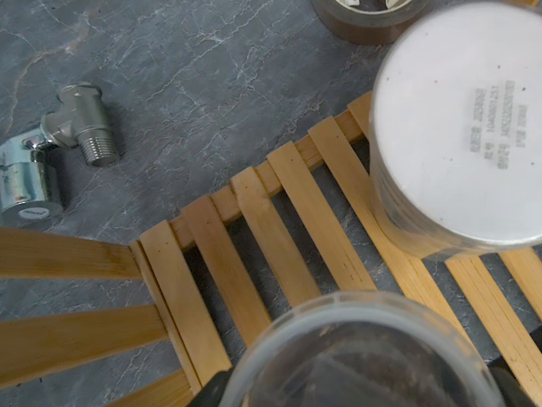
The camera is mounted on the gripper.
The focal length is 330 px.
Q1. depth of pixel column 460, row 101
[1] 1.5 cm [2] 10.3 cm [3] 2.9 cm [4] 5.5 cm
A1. [2] 10.3 cm

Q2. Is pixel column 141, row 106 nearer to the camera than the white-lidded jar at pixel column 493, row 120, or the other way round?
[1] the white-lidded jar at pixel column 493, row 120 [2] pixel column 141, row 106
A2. [1] the white-lidded jar at pixel column 493, row 120

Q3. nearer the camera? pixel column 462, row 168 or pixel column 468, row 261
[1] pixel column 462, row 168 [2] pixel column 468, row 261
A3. [1] pixel column 462, row 168

